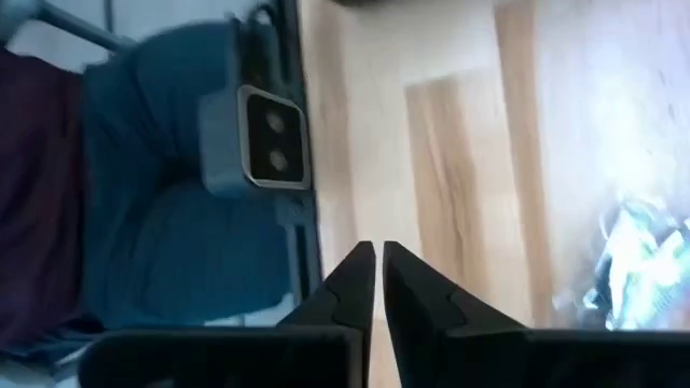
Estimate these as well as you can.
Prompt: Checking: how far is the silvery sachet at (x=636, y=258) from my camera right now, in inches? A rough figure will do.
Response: 5 inches

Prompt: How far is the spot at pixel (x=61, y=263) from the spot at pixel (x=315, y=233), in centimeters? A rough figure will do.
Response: 49 centimeters

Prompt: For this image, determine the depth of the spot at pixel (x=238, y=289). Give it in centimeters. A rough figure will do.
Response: 47 centimeters

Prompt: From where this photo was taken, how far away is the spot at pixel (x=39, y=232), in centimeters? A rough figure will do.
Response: 47 centimeters

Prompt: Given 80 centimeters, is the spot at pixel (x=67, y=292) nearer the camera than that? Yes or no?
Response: yes

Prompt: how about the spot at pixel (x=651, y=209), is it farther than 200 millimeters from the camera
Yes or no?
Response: no

